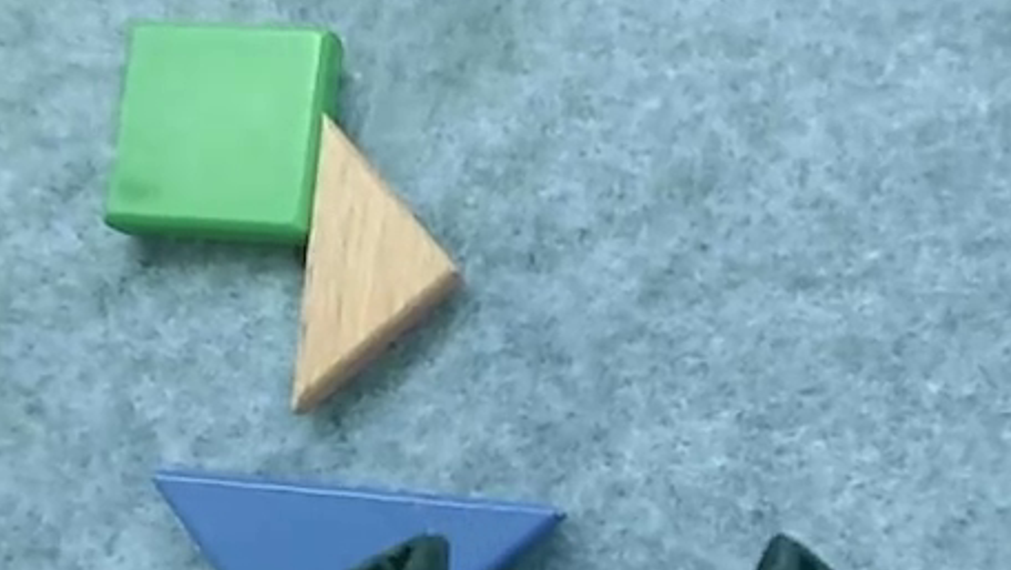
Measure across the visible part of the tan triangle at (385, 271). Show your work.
Real span: about 2.4 cm
Edge pixels: (307, 263), (457, 279)
Apparent span = sqrt((457 - 307)^2 + (279 - 263)^2) = 151 px
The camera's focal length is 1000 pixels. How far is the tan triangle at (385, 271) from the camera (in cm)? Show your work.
Distance = focal length * real span / apparent span = 1000 * 2.4 / 151 = 15.9 cm
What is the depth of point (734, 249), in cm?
16.1
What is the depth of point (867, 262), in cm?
15.8
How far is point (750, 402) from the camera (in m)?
0.158
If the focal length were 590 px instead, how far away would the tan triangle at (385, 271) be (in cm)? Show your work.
Distance = focal length * real span / apparent span = 590 * 2.4 / 151 = 9.4 cm
